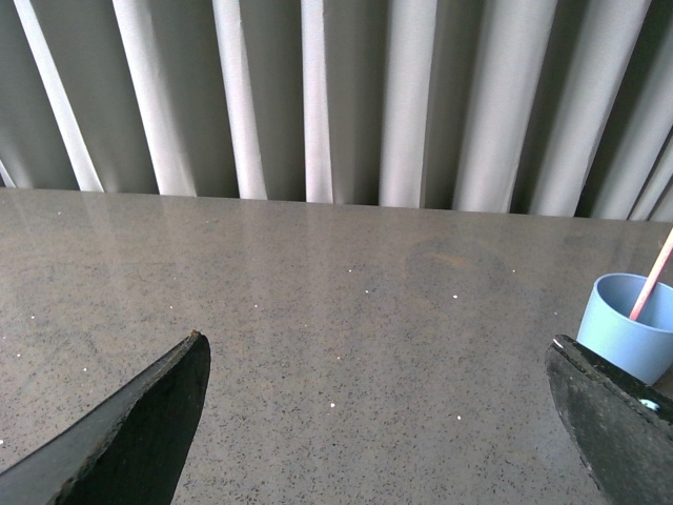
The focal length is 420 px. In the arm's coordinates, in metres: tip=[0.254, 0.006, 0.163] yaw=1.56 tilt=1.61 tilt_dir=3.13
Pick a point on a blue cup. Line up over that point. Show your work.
Blue cup: pixel (632, 330)
Going straight down, the gripper lands: below the picture
Offset right in the picture ≈ 0.232 m
Offset up in the picture ≈ 0.183 m
Picture right, in the arm's axes = (cos(yaw), sin(yaw)) = (cos(1.56), sin(1.56)) = (0.011, 1.000)
Picture up, in the arm's axes = (-sin(yaw), cos(yaw)) = (-1.000, 0.011)
Move = offset right × picture right + offset up × picture up = 0.232 × (0.011, 1.000) + 0.183 × (-1.000, 0.011) = (-0.180, 0.234) m
Goal = tip + move = (0.254, 0.006) + (-0.180, 0.234) = (0.074, 0.240) m
Length of the move = √((-0.180)² + 0.234²) = 0.295 m
Lined up to begin with (within 0.02 m)? 0.295 ≥ 0.02, so no
